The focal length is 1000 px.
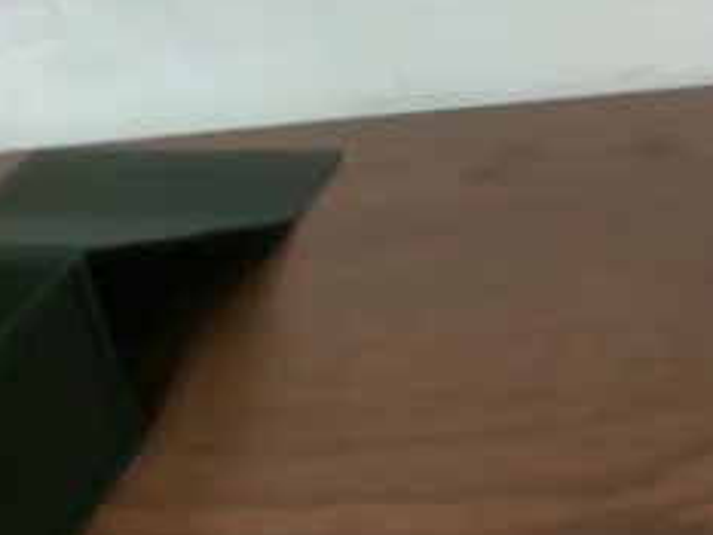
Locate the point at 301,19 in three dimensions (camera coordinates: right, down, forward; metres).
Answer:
(-0.030, -0.147, 0.601)

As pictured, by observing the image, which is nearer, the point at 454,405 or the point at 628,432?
the point at 628,432

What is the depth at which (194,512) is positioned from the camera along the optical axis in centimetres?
35.0

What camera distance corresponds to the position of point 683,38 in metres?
0.58

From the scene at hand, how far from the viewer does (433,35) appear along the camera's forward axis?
597 mm

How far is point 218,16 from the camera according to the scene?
60.5 centimetres

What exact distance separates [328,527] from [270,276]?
167mm

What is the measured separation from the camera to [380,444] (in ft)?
1.19

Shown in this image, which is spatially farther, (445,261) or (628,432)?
(445,261)

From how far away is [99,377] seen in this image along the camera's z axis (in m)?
0.36

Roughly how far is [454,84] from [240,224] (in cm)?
18.4

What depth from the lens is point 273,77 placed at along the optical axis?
0.62 meters

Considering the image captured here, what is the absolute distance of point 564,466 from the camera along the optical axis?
0.34 m

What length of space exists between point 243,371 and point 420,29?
10.76 inches

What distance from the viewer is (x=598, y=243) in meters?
0.45

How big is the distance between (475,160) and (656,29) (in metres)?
0.15

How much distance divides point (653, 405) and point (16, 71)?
0.46 m

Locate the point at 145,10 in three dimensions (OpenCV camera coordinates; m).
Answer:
(-0.121, -0.152, 0.608)

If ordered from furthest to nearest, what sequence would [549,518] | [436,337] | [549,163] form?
1. [549,163]
2. [436,337]
3. [549,518]

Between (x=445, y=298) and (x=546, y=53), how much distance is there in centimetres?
23.0

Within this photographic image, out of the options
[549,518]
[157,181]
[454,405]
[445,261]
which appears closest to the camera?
[549,518]

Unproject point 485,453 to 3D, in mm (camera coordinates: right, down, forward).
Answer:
(46, 66, 346)

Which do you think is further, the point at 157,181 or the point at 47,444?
the point at 157,181
